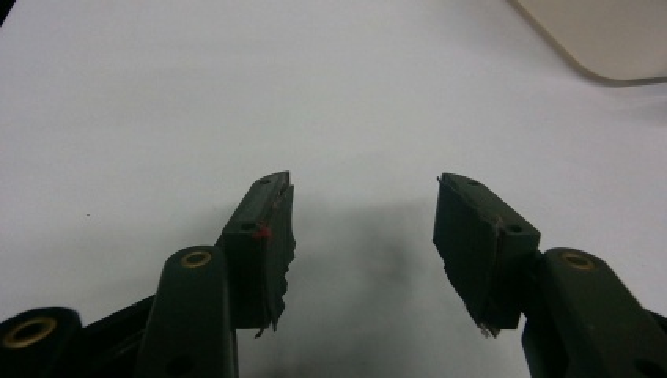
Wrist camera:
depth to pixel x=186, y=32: 0.189 m
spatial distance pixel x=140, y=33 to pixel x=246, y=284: 0.178 m
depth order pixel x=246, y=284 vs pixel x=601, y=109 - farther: Pixel x=601, y=109
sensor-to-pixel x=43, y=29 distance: 0.179 m
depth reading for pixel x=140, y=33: 0.185 m
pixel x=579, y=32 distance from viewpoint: 0.227 m
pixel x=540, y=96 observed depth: 0.184 m
